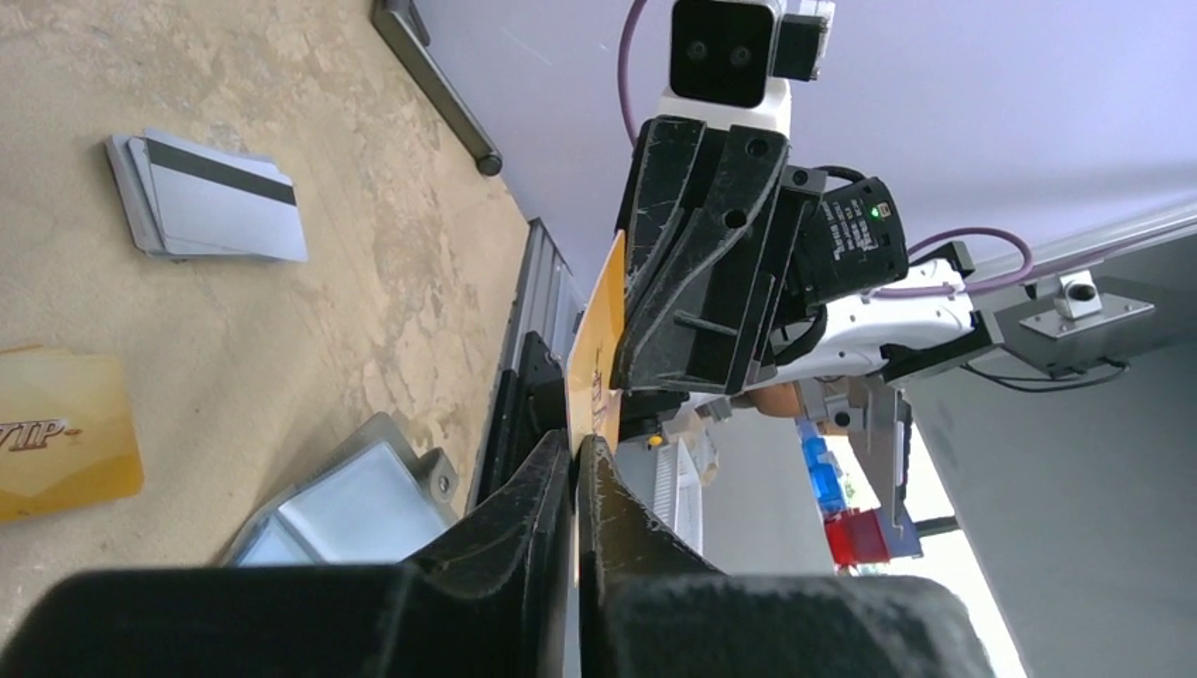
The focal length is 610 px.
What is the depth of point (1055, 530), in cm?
251.8
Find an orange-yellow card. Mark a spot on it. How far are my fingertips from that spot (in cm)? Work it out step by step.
Where the fingertips would meet: at (575, 444), depth ≈ 14.8 cm
Orange-yellow card: at (68, 441), depth ≈ 21.7 cm
Ahead = object depth - fingertip depth = 21.7 - 14.8 = 6.9 cm
Right of the fingertips ≈ -18.7 cm
Down from the fingertips ≈ 1.1 cm
Total distance = √(ahead² + right² + down²) = √(6.9² + (-18.7)² + 1.1²) = 20.0 cm
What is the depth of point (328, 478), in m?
0.304
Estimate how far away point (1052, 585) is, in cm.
239.9
